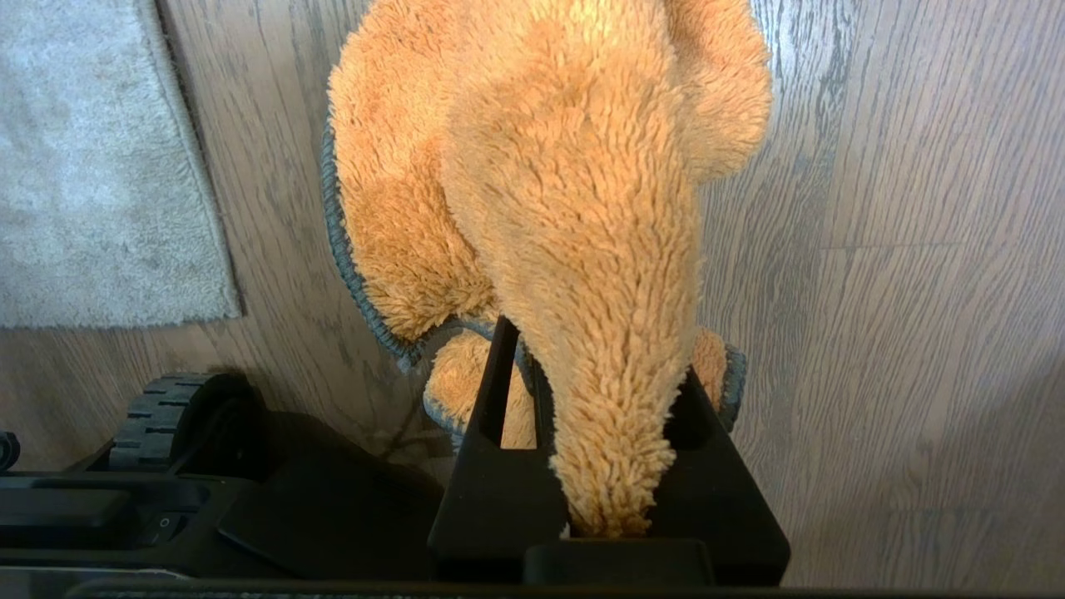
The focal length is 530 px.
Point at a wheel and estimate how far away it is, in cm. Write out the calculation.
Pixel: (179, 402)
Edge pixels: (146, 387), (194, 445)
Apparent size = sqrt((194 - 146)^2 + (445 - 387)^2) = 75 px
Actual size: about 6.7 cm
Distance from the camera = focal length * actual size / apparent size = 530 * 6.7 / 75 = 47.3 cm
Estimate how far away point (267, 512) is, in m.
0.36
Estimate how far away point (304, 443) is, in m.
0.57
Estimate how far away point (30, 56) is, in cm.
41.0
